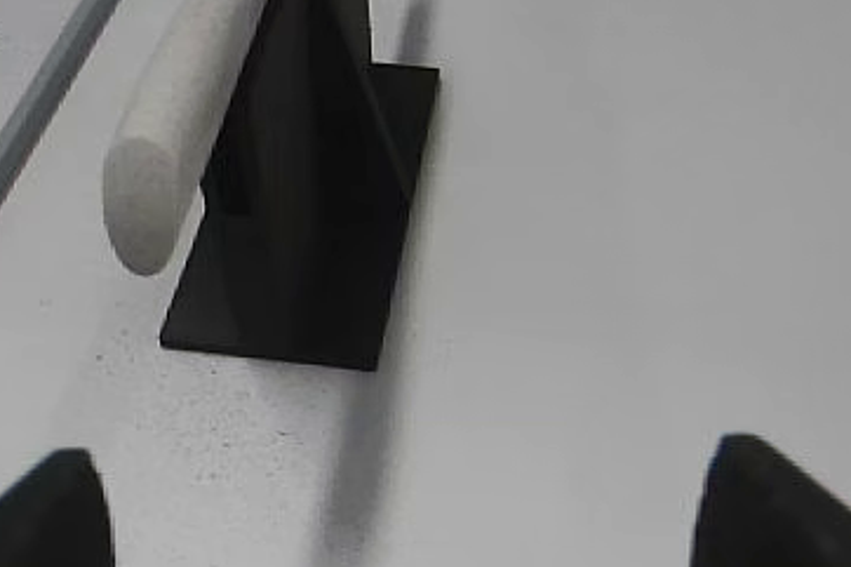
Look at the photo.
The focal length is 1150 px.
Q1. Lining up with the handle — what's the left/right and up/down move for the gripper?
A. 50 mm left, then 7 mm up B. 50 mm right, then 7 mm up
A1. A

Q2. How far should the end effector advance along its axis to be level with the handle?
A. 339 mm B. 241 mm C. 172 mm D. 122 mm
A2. C

